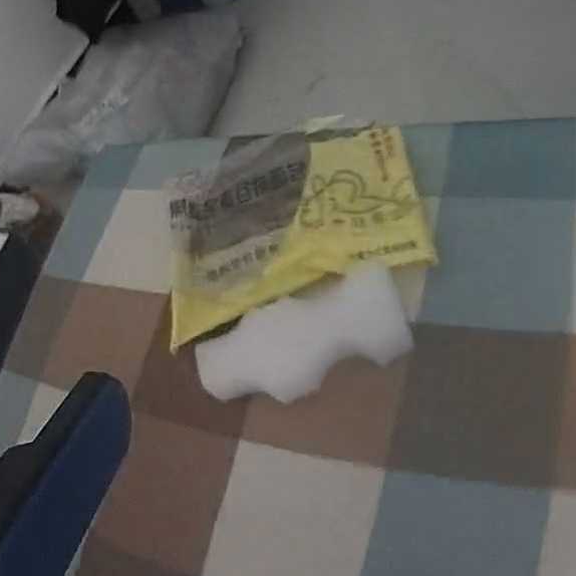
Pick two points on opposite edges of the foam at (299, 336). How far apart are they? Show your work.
Actual span ≈ 3.8 cm
Edges: (283, 299), (320, 385)
Span in pixels = √((320 − 283)² + (385 − 299)²) = 94 px
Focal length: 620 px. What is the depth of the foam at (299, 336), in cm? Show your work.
Depth = focal length × actual span ÷ span in pixels = 620 × 3.8 ÷ 94 = 25.1 cm
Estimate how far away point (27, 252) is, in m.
0.744
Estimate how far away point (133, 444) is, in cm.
25.5
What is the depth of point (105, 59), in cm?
106.8
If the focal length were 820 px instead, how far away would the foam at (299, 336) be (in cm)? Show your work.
Depth = focal length × actual span ÷ span in pixels = 820 × 3.8 ÷ 94 = 33.1 cm
